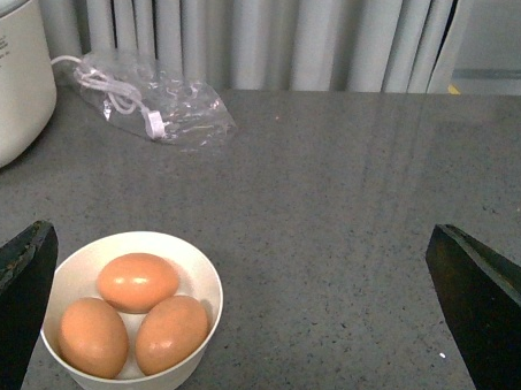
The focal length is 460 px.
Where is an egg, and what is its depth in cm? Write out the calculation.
Location: (93, 334)
Edges: (93, 298), (93, 375)
Size in the image = 375 - 298 = 77 px
Real size ≈ 4.8 cm
Depth = focal length * real size / size in the image = 460 * 4.8 / 77 = 28.7 cm
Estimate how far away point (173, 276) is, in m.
0.327
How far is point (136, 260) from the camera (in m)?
0.329
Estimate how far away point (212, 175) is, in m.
0.492
